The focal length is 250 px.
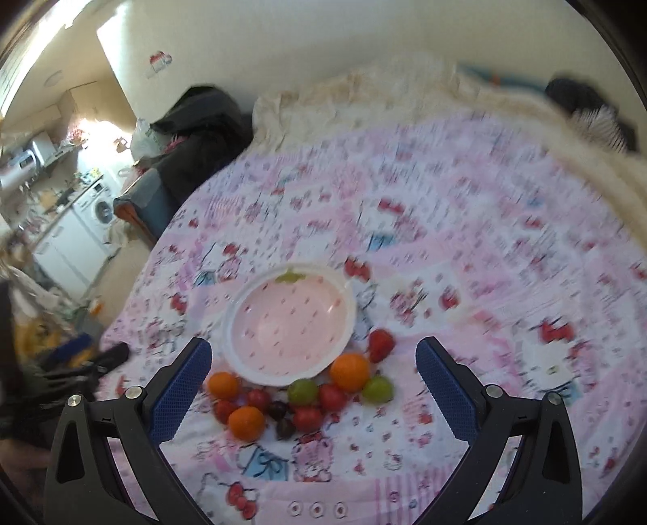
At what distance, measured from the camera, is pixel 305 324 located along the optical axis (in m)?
0.344

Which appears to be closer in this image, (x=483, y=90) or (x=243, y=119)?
(x=483, y=90)

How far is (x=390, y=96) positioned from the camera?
1001 millimetres

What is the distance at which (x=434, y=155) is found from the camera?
0.524 meters

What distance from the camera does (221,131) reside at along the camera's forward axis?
1.027 meters

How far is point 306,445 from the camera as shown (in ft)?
0.704

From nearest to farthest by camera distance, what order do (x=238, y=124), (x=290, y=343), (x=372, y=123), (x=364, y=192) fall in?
(x=290, y=343) < (x=364, y=192) < (x=372, y=123) < (x=238, y=124)

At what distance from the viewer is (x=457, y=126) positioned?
2.090ft

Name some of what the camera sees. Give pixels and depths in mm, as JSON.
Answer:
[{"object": "cream fluffy blanket", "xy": [404, 93], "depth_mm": 982}, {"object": "bedspread", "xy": [445, 226], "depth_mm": 357}]

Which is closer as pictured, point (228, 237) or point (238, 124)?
point (228, 237)

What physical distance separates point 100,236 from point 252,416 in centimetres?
294.9

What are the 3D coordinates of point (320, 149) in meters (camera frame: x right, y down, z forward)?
(0.022, -0.399, 0.770)

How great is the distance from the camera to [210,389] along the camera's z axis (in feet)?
0.885

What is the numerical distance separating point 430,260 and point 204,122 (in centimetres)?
117.5

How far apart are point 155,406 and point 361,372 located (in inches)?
8.61

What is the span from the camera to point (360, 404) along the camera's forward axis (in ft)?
0.786

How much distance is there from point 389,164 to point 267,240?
0.339m

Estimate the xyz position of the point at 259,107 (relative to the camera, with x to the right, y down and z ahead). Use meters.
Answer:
(-0.309, -0.917, 1.178)
